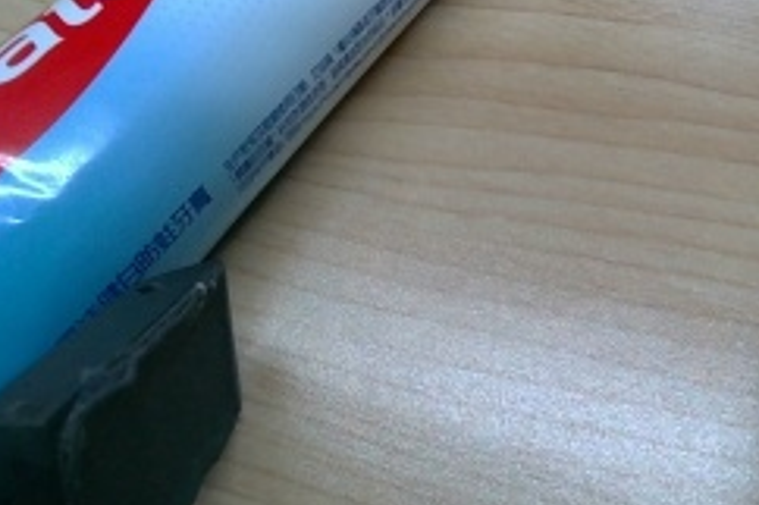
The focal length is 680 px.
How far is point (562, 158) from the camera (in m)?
0.122
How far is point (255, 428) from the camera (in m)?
0.101
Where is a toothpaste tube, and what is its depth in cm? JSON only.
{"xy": [67, 180], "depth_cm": 8.3}
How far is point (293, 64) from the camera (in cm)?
10.4
